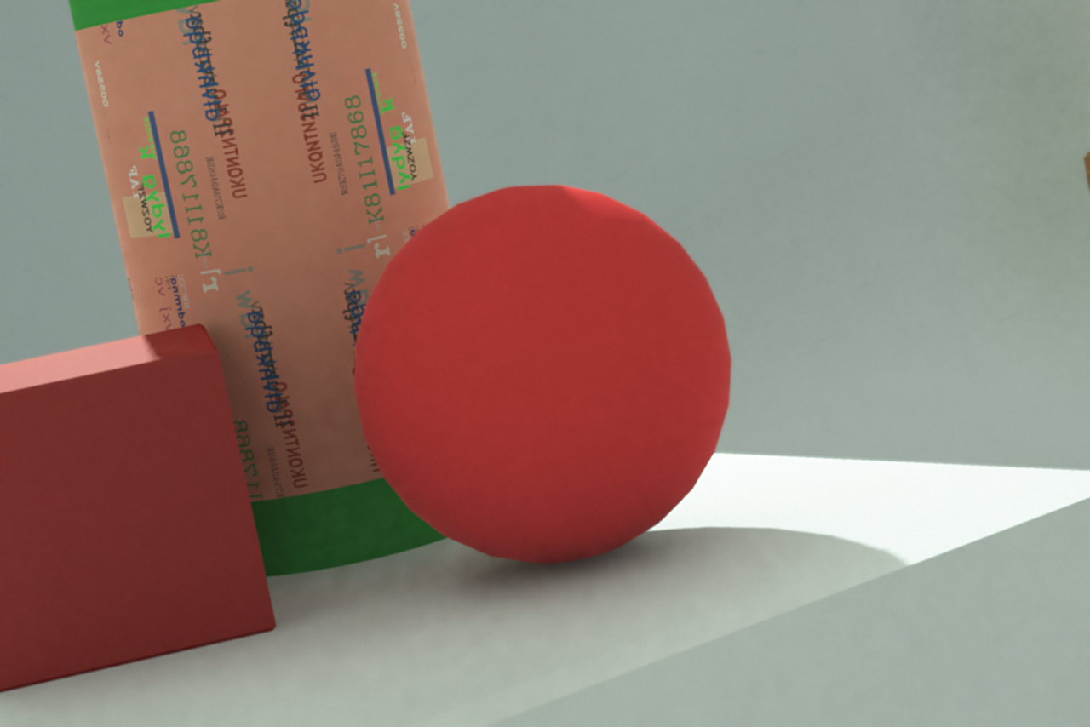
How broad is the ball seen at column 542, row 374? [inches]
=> 2.6 inches.
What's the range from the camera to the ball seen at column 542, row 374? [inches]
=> 17.3 inches.
